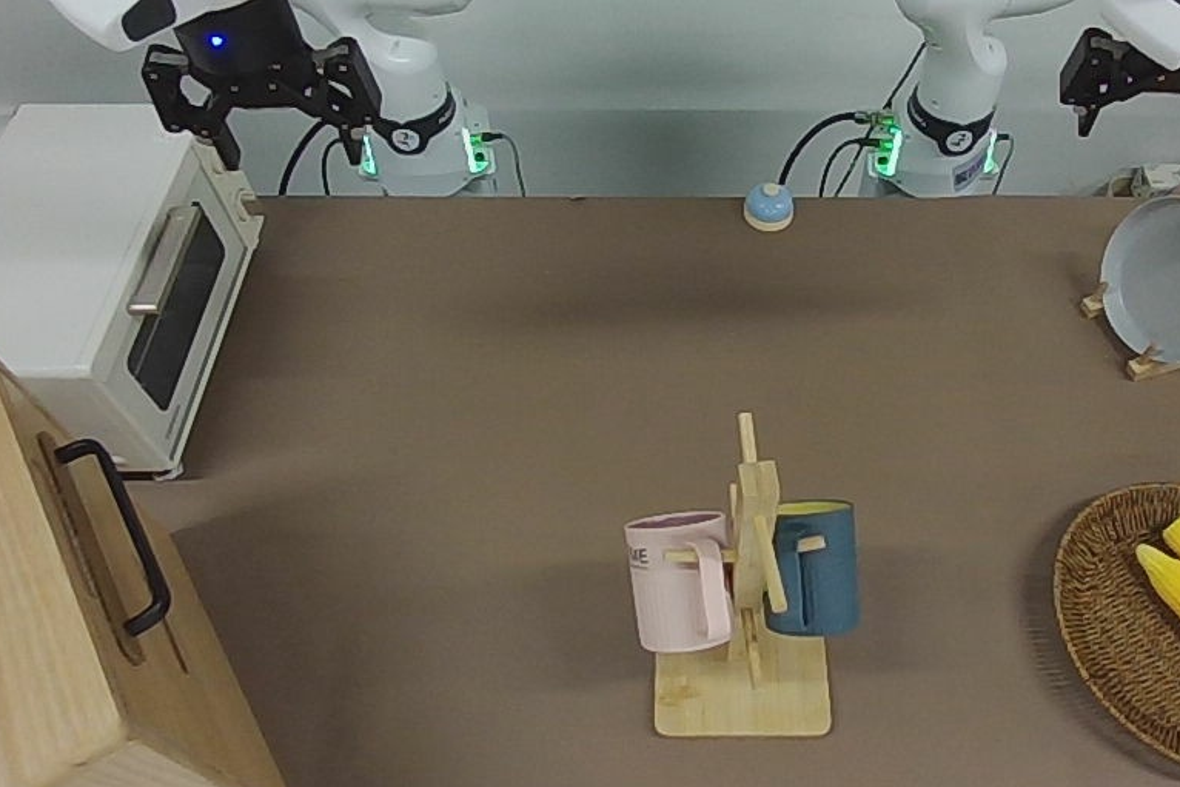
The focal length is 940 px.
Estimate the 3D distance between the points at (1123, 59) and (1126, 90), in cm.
2.5
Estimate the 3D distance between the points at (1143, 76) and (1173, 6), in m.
0.122
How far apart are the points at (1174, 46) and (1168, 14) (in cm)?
2.1
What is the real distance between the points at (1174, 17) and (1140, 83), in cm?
12.3
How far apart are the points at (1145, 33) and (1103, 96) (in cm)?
14.1
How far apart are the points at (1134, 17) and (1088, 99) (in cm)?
15.1
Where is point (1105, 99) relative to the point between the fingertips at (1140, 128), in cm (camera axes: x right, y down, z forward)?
-5.0, -1.1, -4.7
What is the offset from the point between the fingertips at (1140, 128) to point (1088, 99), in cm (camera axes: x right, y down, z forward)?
-6.0, -1.3, -3.9
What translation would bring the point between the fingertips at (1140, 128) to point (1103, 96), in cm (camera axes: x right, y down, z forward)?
-5.3, -1.2, -5.1
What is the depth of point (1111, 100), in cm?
73.8
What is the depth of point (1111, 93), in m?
0.730
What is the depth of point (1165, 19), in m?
0.593
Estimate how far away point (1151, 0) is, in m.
0.598
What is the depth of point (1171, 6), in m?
0.593
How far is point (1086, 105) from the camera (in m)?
0.749
